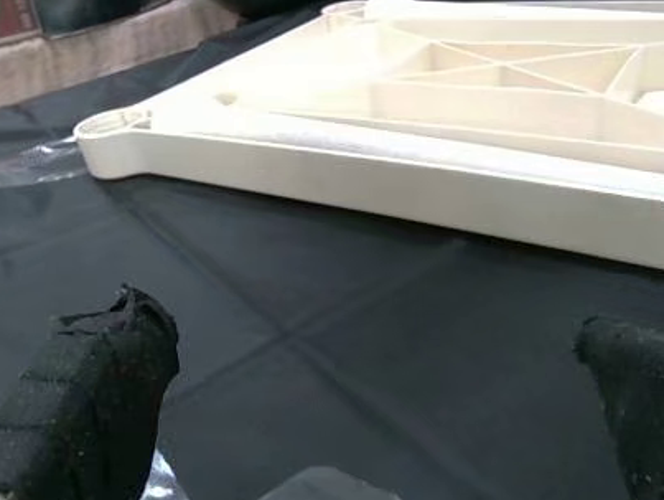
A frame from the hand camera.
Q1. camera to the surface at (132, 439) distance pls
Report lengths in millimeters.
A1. 86 mm

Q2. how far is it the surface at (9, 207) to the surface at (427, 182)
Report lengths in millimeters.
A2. 300 mm

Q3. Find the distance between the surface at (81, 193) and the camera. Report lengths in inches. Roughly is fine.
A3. 19 in

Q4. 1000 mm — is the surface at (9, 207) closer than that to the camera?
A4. yes

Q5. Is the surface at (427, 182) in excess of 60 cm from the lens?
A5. no

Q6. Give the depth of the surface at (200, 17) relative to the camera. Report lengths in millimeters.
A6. 1062 mm

